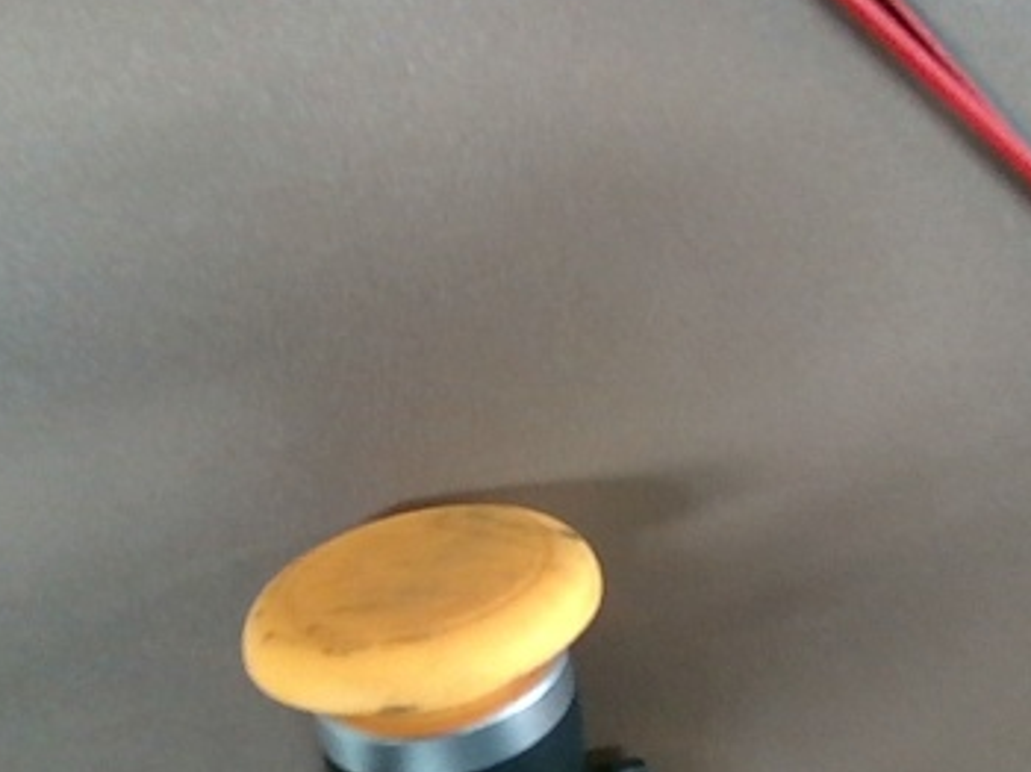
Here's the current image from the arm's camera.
Operator: The orange-yellow button — real length? Answer in a sentence.
Robot: Along its longest axis, the orange-yellow button measures 36 mm.
Operator: Please report the distance between the lens and the orange-yellow button. Answer in a sentence.
Robot: The range from the camera to the orange-yellow button is 114 mm.
